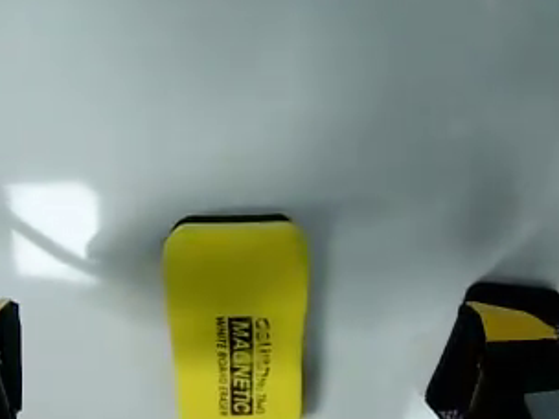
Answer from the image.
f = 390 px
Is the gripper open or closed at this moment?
Open
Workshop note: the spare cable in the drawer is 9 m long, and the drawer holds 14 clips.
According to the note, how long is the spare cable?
The spare cable is 9 m long.
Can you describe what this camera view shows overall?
A yellow magnetic whiteboard eraser with a black edge rests on a shiny, pale surface. Black and yellow gripper fingers show at the left and right edges of the view. A bright patch of light reflects off the surface on the left.
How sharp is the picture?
Somewhat soft and blurry
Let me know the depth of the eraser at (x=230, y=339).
Approximately 0.132 m
